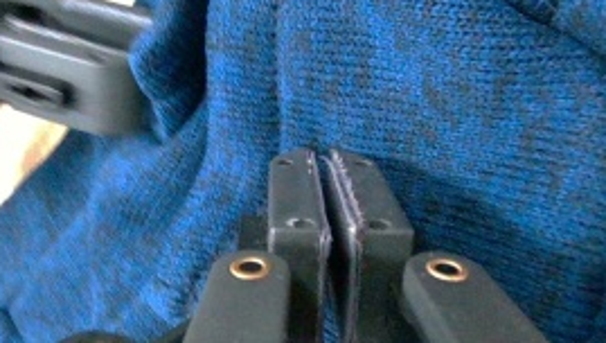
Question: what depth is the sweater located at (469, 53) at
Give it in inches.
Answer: 4.2 inches

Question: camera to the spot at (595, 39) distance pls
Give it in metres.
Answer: 0.098 metres

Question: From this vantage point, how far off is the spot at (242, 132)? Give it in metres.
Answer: 0.119 metres

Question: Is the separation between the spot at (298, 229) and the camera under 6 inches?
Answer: Yes

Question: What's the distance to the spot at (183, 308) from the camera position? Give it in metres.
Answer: 0.128 metres

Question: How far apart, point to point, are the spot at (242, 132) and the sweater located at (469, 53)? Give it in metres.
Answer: 0.054 metres

